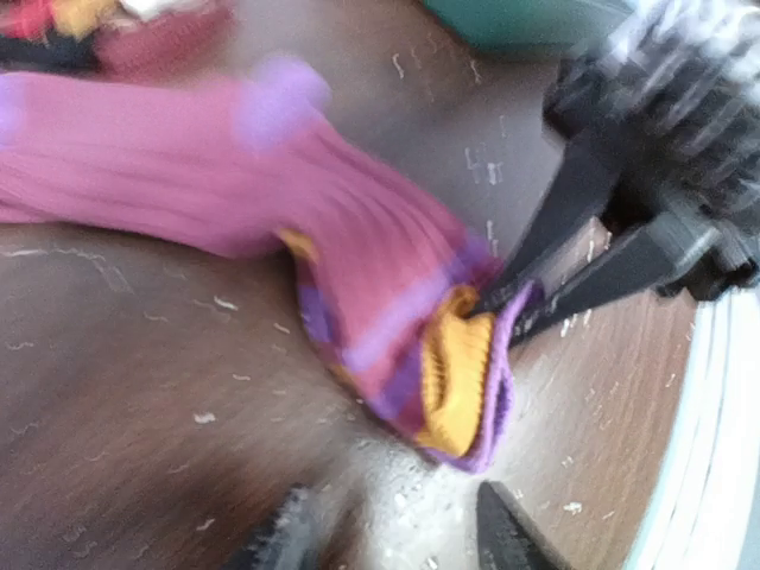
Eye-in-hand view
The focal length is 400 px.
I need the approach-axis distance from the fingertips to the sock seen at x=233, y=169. 3.3 inches
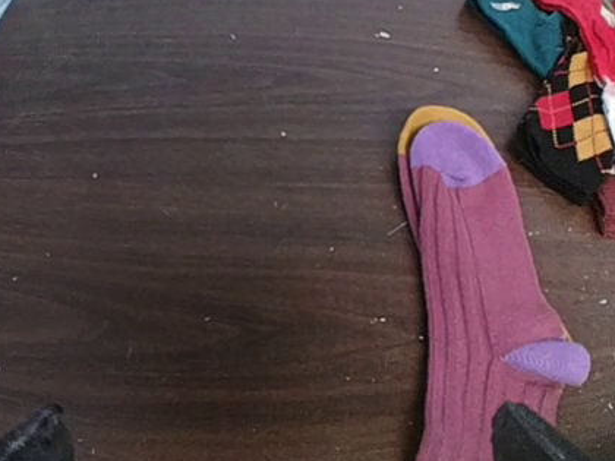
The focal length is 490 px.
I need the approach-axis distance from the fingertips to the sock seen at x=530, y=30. 14.3 inches
